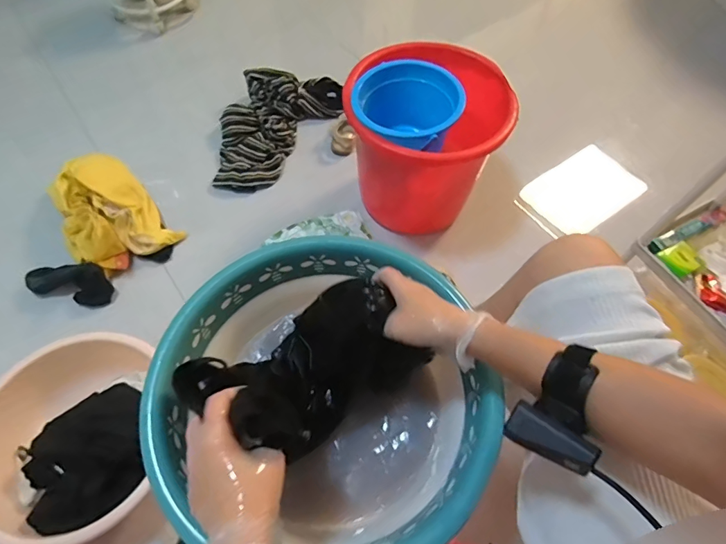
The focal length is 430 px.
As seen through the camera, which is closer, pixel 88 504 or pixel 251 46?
pixel 88 504

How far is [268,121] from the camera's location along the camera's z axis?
113.8cm

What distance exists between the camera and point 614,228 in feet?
3.419

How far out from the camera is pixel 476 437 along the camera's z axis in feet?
1.471

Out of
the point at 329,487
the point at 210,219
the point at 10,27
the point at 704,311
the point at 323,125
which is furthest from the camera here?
the point at 10,27

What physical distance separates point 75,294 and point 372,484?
755mm

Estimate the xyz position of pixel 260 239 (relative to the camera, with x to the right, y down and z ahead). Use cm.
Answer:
(-23.9, -7.7, 101.0)

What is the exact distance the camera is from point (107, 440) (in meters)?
0.677

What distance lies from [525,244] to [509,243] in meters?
0.039

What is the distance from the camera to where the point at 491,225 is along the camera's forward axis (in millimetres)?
1039

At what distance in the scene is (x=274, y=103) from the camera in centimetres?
117.9

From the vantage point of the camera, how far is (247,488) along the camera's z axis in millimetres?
347

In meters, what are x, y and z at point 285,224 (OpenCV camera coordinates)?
(-0.185, -0.112, 1.022)

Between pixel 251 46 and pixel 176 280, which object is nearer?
pixel 176 280

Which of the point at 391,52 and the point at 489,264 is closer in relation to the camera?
the point at 391,52

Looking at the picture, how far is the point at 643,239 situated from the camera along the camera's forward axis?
2.173 feet

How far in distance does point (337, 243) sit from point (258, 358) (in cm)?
19.3

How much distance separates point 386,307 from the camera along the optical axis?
46.5cm

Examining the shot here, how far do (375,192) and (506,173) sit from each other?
319 millimetres

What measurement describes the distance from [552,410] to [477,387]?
125 mm

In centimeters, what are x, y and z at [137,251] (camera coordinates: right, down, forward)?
(-49.0, -4.4, 93.8)

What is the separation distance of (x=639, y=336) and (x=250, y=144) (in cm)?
95.8

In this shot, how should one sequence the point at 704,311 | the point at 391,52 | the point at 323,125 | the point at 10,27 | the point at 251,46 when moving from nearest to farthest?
the point at 704,311 < the point at 391,52 < the point at 323,125 < the point at 10,27 < the point at 251,46
